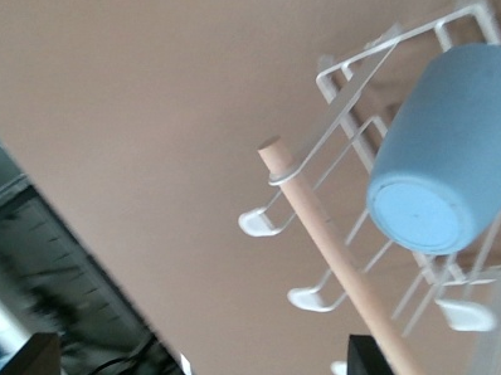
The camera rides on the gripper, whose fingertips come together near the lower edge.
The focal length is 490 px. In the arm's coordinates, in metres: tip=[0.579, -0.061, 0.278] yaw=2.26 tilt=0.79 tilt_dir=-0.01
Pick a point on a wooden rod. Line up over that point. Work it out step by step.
Wooden rod: pixel (273, 151)
Going straight down, the gripper lands at: (429, 59)
Error right in the picture ≈ -0.032 m
Error up in the picture ≈ 0.012 m, after correcting for the viewing angle (in raw pixels, the point is below the landing spot)
Picture right, in the arm's axes = (cos(yaw), sin(yaw)) = (cos(2.26), sin(2.26)) = (-0.636, 0.772)
Picture up, in the arm's axes = (-sin(yaw), cos(yaw)) = (-0.772, -0.636)
Move = error right × picture right + error up × picture up = -0.032 × (-0.636, 0.772) + 0.012 × (-0.772, -0.636) = (0.011, -0.032) m
New position = tip + move = (0.579, -0.061) + (0.011, -0.032) = (0.590, -0.093) m
Length of the move = √(0.011² + (-0.032)²) = 0.034 m
Lined up already (within 0.02 m)? 0.034 ≥ 0.02, so no
